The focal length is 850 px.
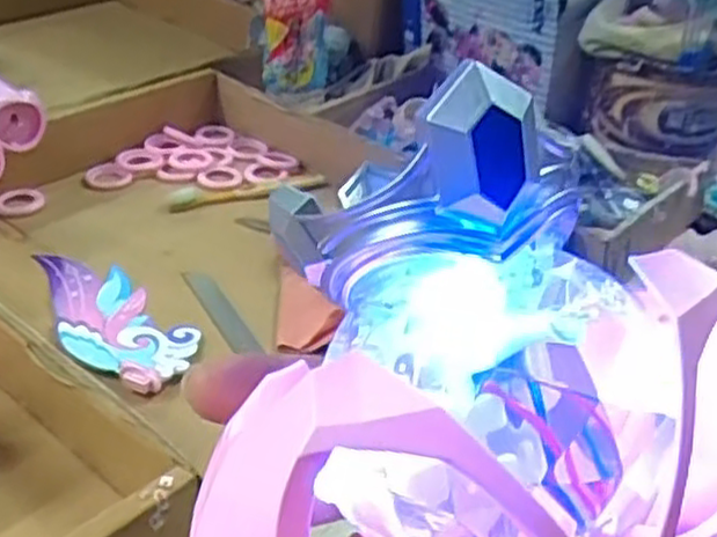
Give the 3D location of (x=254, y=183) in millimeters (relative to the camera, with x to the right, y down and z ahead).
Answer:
(-85, -69, 691)

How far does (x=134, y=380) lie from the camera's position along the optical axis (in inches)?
18.86

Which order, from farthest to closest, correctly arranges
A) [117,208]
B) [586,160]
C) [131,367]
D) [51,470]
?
1. [586,160]
2. [117,208]
3. [131,367]
4. [51,470]

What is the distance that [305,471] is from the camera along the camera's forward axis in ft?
0.47

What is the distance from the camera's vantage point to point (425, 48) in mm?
849

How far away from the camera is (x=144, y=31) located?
0.97m

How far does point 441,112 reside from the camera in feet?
0.51

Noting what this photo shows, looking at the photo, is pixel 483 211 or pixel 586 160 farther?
pixel 586 160

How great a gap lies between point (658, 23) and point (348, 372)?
659mm

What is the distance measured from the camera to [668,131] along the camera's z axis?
2.454 feet

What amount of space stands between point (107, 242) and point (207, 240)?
0.237ft

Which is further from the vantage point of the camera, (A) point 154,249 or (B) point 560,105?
(B) point 560,105

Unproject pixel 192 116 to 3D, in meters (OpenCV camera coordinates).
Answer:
(-0.153, -0.140, 0.779)

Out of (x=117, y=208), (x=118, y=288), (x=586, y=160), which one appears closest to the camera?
(x=118, y=288)

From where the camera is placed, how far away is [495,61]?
2.674 feet

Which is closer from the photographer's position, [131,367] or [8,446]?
[8,446]

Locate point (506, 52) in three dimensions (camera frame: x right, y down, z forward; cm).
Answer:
(13.6, -19.8, 78.8)

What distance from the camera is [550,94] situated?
760 millimetres

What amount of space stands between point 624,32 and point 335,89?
267 millimetres

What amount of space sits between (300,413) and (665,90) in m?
0.66

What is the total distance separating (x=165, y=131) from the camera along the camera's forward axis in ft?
2.40

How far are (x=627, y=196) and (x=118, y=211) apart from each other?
40.8 centimetres

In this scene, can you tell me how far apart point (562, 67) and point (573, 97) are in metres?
0.03
